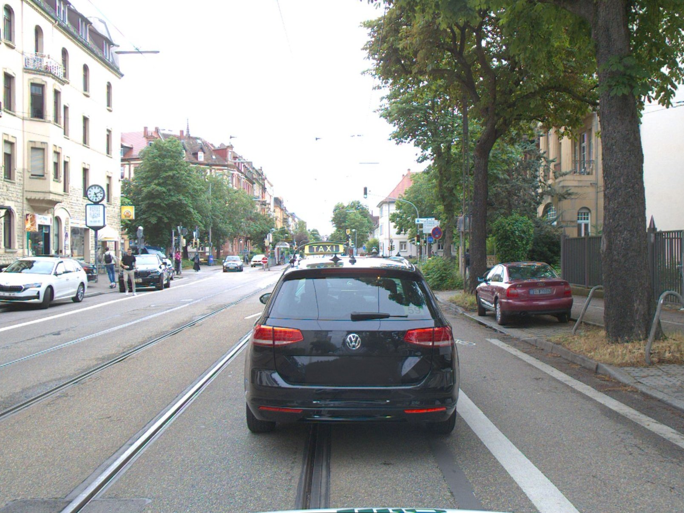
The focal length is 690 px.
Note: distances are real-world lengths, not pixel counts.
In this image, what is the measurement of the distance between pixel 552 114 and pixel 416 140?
13.3 metres

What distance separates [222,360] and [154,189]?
6351cm

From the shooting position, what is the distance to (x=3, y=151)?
36320mm

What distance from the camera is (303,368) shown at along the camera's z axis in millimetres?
4988

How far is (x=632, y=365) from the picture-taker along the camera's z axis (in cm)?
944

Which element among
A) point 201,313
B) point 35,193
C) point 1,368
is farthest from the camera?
point 35,193

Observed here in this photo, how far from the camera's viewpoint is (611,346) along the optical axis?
405 inches

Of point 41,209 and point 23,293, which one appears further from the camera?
point 41,209

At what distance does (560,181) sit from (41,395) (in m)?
35.3

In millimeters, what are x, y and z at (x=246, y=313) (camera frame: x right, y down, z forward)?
(-2496, 1414, 18161)

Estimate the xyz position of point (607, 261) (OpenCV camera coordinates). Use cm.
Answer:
(423, 7, 1091)

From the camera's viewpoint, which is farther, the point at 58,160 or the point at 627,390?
the point at 58,160

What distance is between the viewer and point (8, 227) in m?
37.7

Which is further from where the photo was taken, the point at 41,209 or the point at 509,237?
the point at 41,209

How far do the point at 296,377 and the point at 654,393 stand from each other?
5070mm

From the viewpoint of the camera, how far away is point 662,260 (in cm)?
1863

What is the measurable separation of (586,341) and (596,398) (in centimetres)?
346

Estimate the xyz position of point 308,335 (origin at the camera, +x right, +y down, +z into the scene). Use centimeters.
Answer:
(-24, 55, 507)

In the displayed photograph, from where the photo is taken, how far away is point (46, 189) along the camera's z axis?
129 ft

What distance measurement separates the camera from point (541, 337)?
12.6 metres

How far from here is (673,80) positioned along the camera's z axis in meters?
12.0

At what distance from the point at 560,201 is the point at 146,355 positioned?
32.4 metres

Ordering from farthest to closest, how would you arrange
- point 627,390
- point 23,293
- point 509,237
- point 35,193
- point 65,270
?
1. point 35,193
2. point 509,237
3. point 65,270
4. point 23,293
5. point 627,390
